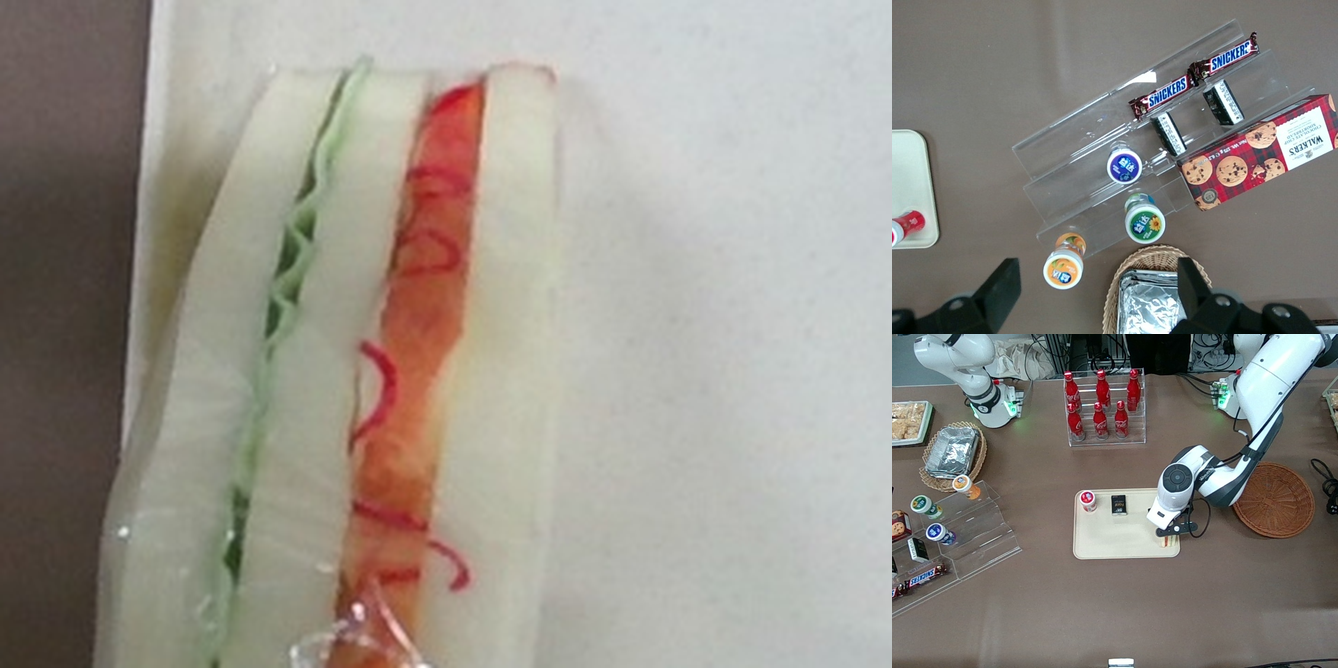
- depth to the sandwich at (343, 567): 6 in.
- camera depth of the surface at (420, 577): 6 in.
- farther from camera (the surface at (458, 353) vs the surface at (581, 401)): The surface at (581, 401).
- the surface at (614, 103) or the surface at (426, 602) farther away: The surface at (614, 103).
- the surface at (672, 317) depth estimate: 8 in.
